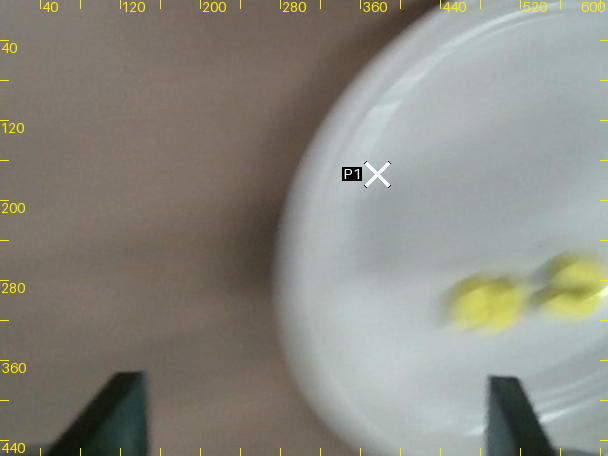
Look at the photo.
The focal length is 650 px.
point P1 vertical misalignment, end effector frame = up by 5 centimeters
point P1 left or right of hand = right
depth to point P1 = 21 centimeters
